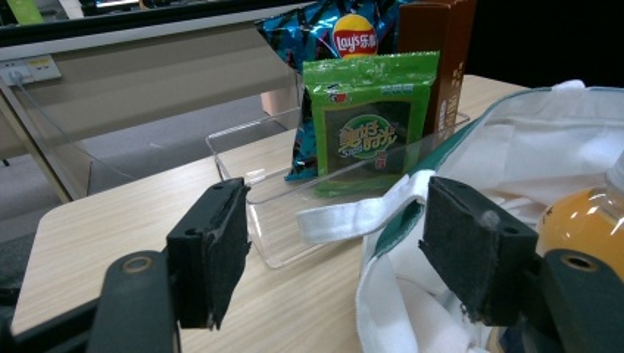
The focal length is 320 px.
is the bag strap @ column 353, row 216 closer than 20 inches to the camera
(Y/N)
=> Y
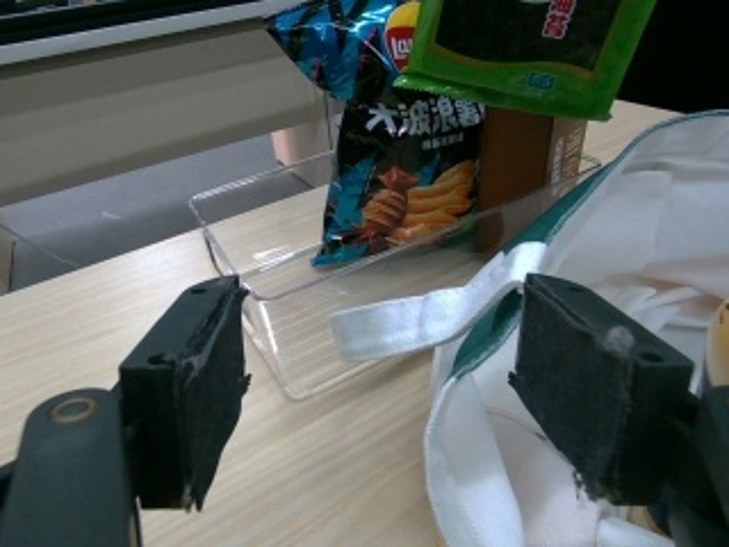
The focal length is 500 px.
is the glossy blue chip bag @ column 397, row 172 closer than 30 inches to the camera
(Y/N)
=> Y
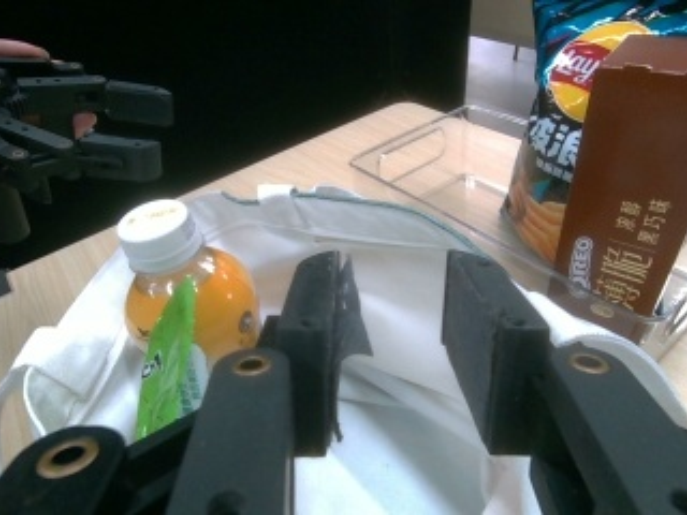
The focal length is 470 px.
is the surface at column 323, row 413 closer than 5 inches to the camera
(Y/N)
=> Y
